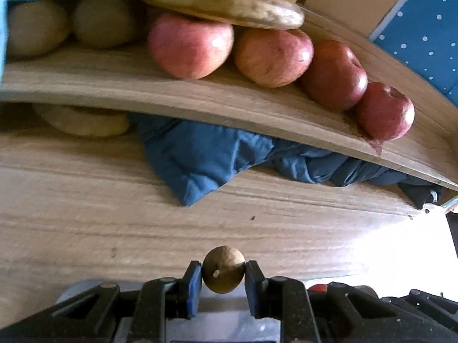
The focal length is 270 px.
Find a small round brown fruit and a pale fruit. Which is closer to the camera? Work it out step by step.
Small round brown fruit: at (222, 268), depth ≈ 13.9 cm
Pale fruit: at (81, 120), depth ≈ 20.4 cm
Depths: 13.9 < 20.4
Closer: small round brown fruit
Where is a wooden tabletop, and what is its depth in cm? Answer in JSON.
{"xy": [73, 212], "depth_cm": 19.4}
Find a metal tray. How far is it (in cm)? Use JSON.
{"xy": [220, 318], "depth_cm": 19.5}
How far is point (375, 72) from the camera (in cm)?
26.7
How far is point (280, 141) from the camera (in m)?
0.239
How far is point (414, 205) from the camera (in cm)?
35.4
